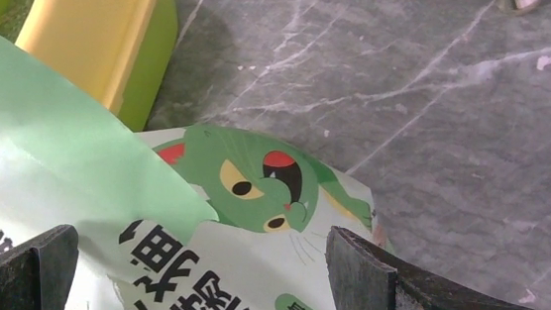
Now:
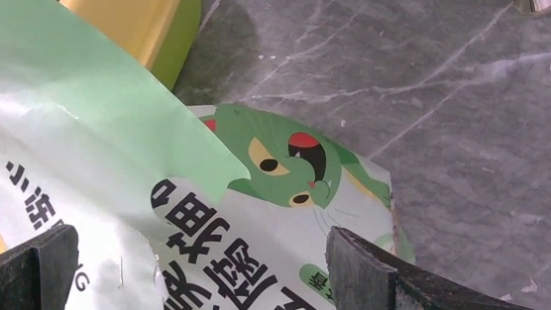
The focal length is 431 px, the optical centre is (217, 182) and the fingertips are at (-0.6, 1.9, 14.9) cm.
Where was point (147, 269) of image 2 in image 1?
out of view
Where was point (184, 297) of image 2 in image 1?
out of view
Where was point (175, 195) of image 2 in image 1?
[142, 228]
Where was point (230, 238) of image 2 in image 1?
[199, 271]
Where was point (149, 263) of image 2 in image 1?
[114, 308]
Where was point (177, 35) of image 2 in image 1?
[152, 51]
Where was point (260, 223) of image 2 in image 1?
[232, 252]
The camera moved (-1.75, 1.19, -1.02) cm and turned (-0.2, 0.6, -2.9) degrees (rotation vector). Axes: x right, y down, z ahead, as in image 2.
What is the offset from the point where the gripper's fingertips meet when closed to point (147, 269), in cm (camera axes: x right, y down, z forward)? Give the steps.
Match in image 1: out of view, so can't triangulate
Estimated depth: about 15.9 cm
Right of the camera = (x - centre x) * depth / focal length = (147 - 217) * 15.9 / 431 = -2.6 cm
Down from the camera = (y - centre y) * depth / focal length = (269 - 182) * 15.9 / 431 = 3.2 cm
Offset = (right, down, depth) - fingertips = (-2.6, 3.2, 15.9) - (-0.6, 1.9, 14.9) = (-2.0, 1.3, 1.0) cm
Between the fingers? maybe
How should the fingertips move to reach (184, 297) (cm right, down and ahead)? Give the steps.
Match in image 1: out of view, so can't triangulate
Estimated depth: about 17.8 cm
Right of the camera = (x - centre x) * depth / focal length = (184 - 217) * 17.8 / 431 = -1.4 cm
Down from the camera = (y - centre y) * depth / focal length = (297 - 182) * 17.8 / 431 = 4.7 cm
Offset = (right, down, depth) - fingertips = (-1.4, 4.7, 17.8) - (-0.6, 1.9, 14.9) = (-0.8, 2.8, 2.9) cm
Between the fingers? no
